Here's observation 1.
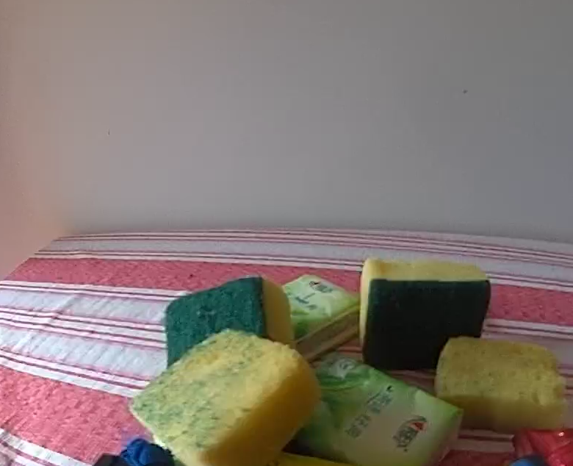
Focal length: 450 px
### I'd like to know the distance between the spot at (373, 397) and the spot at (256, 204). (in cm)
30.8 cm

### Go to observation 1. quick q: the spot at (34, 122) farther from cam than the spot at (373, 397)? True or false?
True

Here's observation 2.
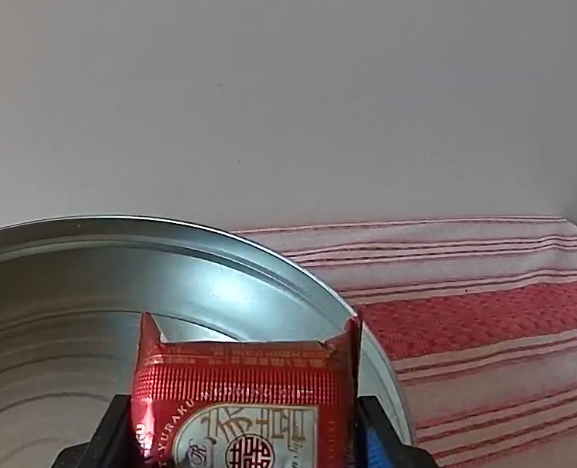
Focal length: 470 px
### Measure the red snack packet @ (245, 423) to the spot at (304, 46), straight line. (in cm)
28.6 cm

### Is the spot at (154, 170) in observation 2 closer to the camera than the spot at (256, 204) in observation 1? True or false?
True

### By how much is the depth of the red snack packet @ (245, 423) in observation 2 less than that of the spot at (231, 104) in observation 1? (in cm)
33.8 cm

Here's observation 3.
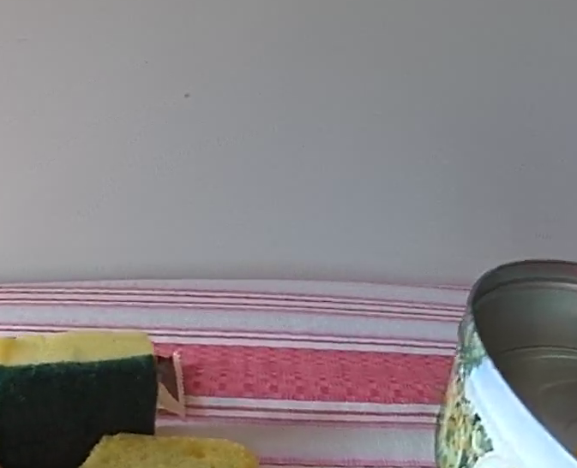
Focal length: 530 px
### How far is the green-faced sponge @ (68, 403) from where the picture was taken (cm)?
17.8 cm

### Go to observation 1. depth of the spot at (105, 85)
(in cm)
45.6 cm

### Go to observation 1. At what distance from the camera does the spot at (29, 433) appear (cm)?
21.6 cm

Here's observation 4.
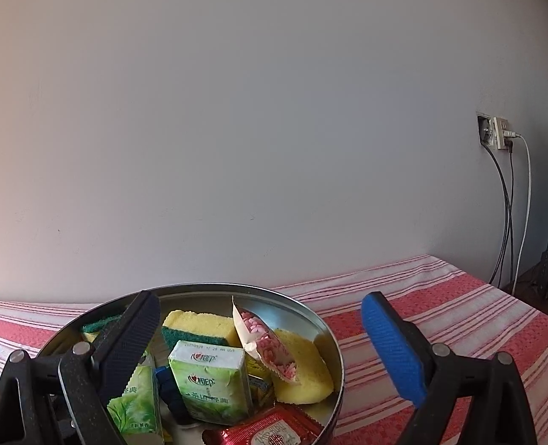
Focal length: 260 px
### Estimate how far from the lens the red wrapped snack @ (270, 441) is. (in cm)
12.3 cm

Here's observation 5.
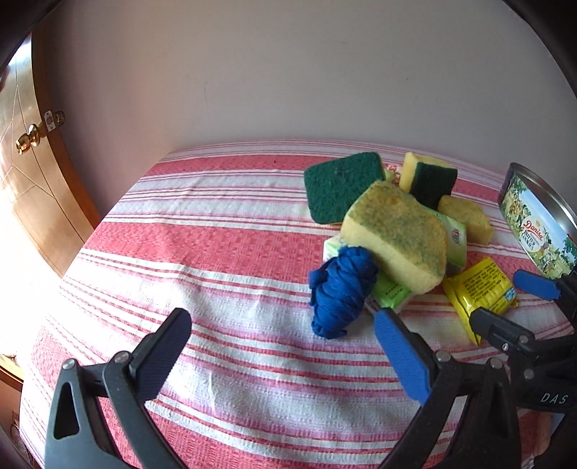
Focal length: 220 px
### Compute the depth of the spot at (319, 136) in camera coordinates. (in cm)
37.0 cm

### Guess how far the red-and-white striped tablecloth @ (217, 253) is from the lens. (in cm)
18.7 cm

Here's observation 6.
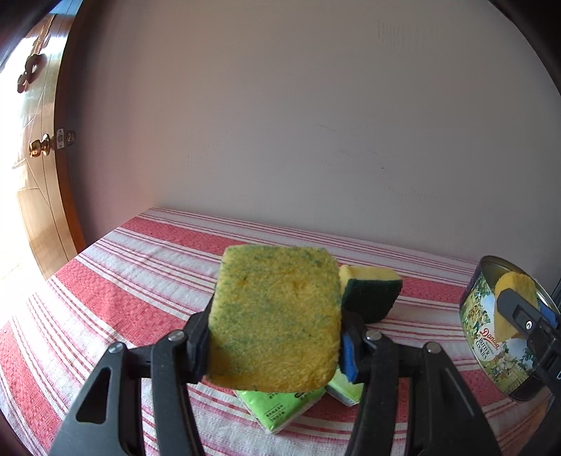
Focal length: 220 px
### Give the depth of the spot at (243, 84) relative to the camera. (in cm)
30.6 cm

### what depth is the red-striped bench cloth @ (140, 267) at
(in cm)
25.5 cm

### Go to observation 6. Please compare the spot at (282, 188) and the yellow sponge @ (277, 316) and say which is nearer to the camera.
The yellow sponge @ (277, 316)

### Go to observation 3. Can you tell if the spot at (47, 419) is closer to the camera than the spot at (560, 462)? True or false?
False

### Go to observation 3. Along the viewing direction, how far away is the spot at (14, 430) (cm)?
17.1 cm

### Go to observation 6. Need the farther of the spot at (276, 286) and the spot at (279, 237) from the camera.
The spot at (279, 237)

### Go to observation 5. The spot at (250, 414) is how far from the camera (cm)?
9.8 cm

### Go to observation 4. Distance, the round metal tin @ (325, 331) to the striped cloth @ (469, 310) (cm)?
23.5 cm

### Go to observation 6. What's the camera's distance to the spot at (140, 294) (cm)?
21.2 cm

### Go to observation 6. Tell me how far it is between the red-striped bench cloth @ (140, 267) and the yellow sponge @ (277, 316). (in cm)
25.3 cm

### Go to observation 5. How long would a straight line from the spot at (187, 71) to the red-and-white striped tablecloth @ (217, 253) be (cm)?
37.2 cm

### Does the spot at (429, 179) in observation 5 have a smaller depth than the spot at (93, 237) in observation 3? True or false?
True

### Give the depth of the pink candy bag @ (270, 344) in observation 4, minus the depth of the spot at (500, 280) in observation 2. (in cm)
-16.4 cm

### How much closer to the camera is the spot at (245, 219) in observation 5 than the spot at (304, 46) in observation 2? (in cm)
10.2 cm

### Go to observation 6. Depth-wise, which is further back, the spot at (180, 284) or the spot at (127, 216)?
The spot at (127, 216)

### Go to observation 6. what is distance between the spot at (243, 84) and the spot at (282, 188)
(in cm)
21.0 cm

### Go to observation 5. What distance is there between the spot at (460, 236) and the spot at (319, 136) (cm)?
31.1 cm

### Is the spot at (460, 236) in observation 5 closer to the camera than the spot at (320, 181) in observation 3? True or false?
True

